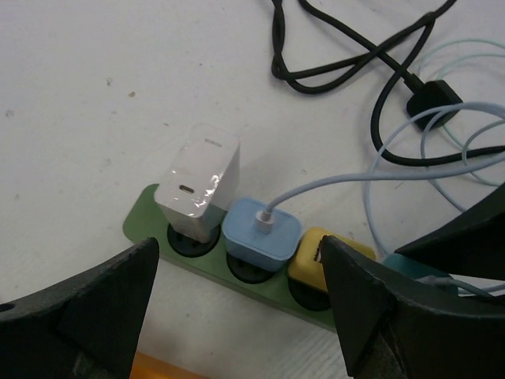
Would pulling the white charger at (195, 193) toward the yellow plug at (305, 270) mean dragging it to the left in the image? No
Which side edge of the image is the white charger at (195, 193) not nearer to than the yellow plug at (305, 270), right or left? Right
